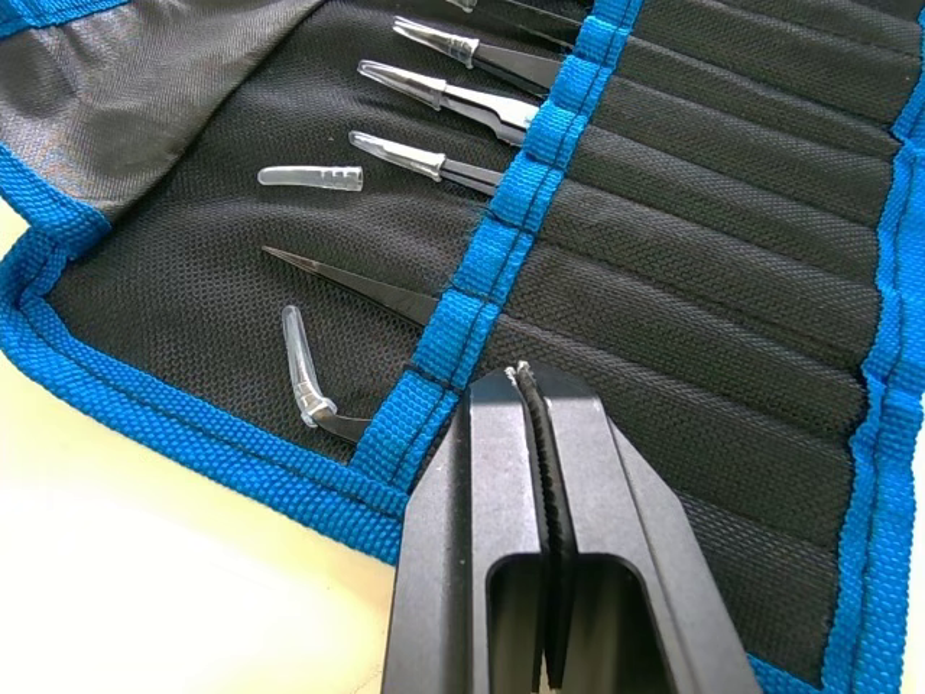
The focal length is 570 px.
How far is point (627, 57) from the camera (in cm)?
14.1
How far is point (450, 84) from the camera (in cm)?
13.8
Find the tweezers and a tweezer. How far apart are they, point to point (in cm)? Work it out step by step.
Tweezers: pixel (435, 165), depth ≈ 12.8 cm
Tweezer: pixel (531, 73), depth ≈ 13.8 cm
Offset across the image ≈ 3.4 cm
Depth offset = 13.8 - 12.8 = 1.0 cm
Straight-line distance = sqrt(offset across the image^2 + depth offset^2) = sqrt(3.4^2 + 1.0^2) = 3.5 cm
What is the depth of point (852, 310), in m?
0.11
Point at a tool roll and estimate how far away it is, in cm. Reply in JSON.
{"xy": [695, 242], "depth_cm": 11.8}
